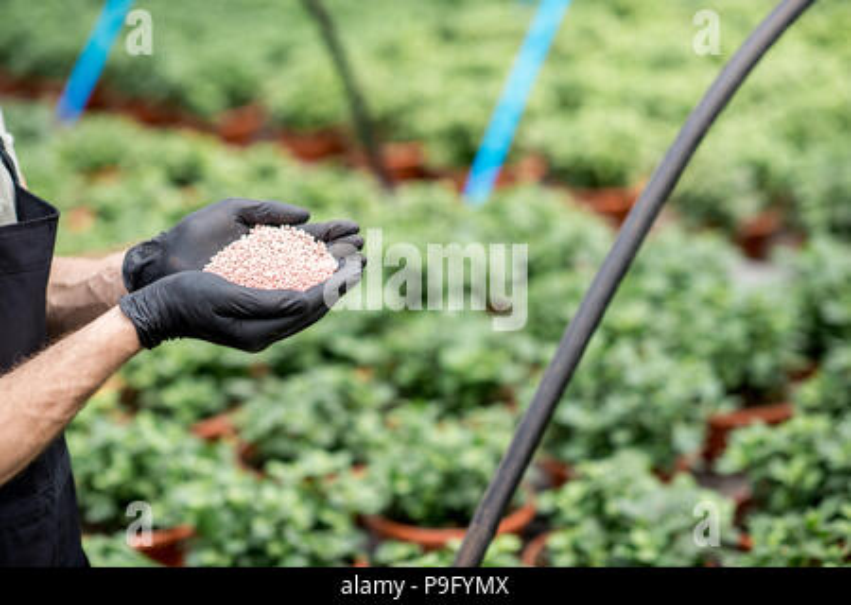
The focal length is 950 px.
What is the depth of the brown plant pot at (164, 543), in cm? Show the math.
Edge pixels: (134, 535), (193, 535)
Actual size ≈ 17.4 cm
Size in pixels = 193 − 134 = 59 px
Distance from the camera = focal length × actual size ÷ size in pixels = 950 × 17.4 ÷ 59 = 280.2 cm
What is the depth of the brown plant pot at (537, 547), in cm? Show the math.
Edge pixels: (540, 534), (540, 566)
Actual size ≈ 9.3 cm
Size in pixels = 566 − 534 = 32 px
Distance from the camera = focal length × actual size ÷ size in pixels = 950 × 9.3 ÷ 32 = 276.1 cm
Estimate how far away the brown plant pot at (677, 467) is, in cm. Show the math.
Edge pixels: (655, 474), (701, 458)
Actual size ≈ 16.5 cm
Size in pixels = √((701 − 655)² + (474 − 458)²) = 49 px
Distance from the camera = focal length × actual size ÷ size in pixels = 950 × 16.5 ÷ 49 = 319.9 cm
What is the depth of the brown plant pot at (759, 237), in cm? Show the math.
Edge pixels: (773, 208), (747, 257)
Actual size ≈ 29.7 cm
Size in pixels = √((773 − 747)² + (257 − 208)²) = 55 px
Distance from the camera = focal length × actual size ÷ size in pixels = 950 × 29.7 ÷ 55 = 513.0 cm
